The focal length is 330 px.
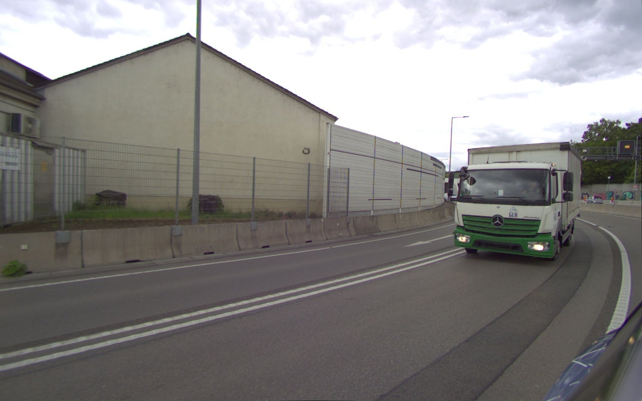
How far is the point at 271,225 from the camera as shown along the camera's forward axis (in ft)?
37.2

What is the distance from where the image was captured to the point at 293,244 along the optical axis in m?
11.8

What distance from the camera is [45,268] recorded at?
7.15m

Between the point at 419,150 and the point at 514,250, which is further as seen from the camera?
the point at 419,150

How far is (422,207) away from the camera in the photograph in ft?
83.5

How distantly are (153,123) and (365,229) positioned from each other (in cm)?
1136

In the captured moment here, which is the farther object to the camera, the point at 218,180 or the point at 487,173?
the point at 218,180

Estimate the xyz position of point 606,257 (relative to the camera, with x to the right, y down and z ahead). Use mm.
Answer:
(7527, 1520, 8611)

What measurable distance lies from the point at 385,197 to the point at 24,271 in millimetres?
16315

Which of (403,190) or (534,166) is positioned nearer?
(534,166)

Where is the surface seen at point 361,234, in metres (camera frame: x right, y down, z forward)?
(2.02, 1.63, 14.81)

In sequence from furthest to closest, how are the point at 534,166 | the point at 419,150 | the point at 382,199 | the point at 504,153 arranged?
the point at 419,150, the point at 382,199, the point at 504,153, the point at 534,166

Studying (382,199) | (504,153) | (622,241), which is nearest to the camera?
(504,153)

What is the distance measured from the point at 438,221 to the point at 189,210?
1614 cm

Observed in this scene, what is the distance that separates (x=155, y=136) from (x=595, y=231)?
2107 cm

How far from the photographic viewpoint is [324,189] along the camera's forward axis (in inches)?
606

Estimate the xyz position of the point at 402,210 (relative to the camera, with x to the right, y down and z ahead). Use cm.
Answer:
(567, 87, 2188)

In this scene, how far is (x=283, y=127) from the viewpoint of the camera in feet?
56.7

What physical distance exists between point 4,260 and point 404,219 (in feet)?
53.7

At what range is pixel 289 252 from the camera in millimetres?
9987

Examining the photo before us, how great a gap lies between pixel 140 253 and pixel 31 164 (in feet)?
16.4

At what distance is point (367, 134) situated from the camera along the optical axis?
695 inches

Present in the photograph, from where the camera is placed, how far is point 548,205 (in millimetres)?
7730
